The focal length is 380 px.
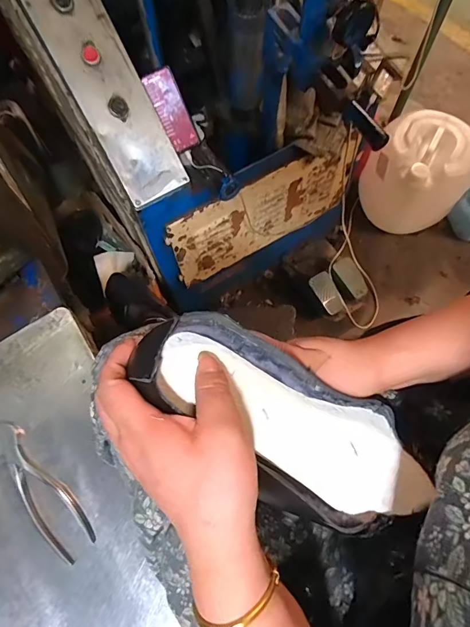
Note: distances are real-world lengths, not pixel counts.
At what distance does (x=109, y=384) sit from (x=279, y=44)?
2.031 ft

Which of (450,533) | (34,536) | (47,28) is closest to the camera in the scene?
(450,533)

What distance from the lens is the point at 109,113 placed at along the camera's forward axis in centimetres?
71.7

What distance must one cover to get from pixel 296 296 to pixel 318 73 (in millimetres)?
892

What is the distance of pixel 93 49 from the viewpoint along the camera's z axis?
0.679m

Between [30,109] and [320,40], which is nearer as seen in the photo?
[320,40]

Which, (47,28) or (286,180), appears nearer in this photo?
(47,28)

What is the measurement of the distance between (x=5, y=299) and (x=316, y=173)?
778mm

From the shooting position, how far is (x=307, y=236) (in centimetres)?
139.2

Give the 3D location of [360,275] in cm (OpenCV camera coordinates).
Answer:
(43.6, -13.0, 132.5)

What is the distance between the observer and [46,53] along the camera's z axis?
2.264 feet

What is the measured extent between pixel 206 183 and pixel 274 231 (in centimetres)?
34.3

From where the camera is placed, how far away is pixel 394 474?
0.290 metres

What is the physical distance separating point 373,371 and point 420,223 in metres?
1.366

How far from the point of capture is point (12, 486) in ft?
1.488

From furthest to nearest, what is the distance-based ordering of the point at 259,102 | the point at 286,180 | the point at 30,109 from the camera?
the point at 30,109, the point at 286,180, the point at 259,102

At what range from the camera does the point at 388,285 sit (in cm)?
140.6

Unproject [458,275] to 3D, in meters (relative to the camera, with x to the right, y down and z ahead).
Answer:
(0.840, -0.143, 1.439)

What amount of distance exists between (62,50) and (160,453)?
0.754 meters

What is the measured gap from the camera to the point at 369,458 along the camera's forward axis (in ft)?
0.939

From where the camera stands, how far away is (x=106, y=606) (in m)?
0.408

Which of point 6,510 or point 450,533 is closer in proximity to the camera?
point 450,533

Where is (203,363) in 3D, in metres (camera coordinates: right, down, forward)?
(-0.021, 0.033, 0.258)
